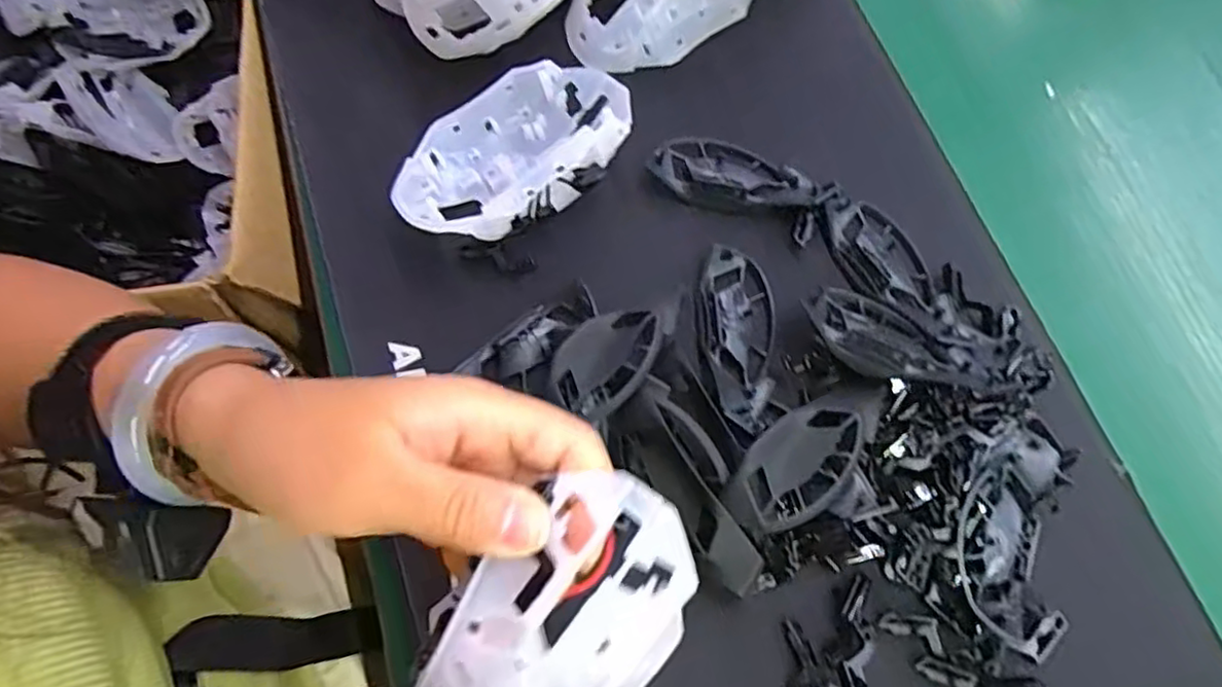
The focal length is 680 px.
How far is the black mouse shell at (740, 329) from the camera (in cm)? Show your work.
Endpoints: (734, 249), (737, 426)
Real size: about 7.8 cm
Apparent size = sqrt((737 - 734)^2 + (426 - 249)^2) = 177 px
Depth = focal length * real size / apparent size = 680 * 7.8 / 177 = 30.0 cm
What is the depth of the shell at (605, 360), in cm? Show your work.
Endpoints: (647, 309), (581, 416)
Real size: about 5.5 cm
Apparent size = sqrt((647 - 581)^2 + (416 - 309)^2) = 126 px
Depth = focal length * real size / apparent size = 680 * 5.5 / 126 = 29.7 cm
